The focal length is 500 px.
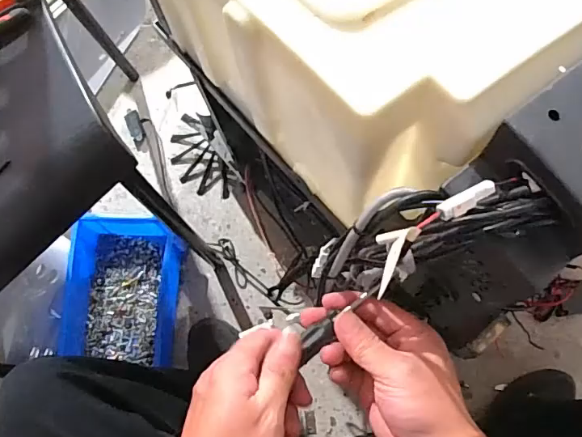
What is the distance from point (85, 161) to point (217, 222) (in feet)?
1.468

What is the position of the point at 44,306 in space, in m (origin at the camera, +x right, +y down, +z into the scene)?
(-0.425, 0.127, 0.764)

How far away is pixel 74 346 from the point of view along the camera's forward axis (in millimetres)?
792

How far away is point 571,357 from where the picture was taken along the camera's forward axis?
2.388ft

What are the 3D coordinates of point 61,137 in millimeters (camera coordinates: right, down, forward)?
(-221, -82, 438)

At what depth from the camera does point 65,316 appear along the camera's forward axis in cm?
77.9

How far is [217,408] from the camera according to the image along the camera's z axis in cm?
26.8

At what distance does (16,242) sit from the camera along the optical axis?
17.09 inches

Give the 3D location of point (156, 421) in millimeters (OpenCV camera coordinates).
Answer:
(-122, 163, 389)

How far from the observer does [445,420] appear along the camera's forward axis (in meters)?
0.269

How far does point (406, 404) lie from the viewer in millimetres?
275

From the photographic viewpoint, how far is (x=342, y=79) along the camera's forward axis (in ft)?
0.835

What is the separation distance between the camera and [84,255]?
0.828 meters
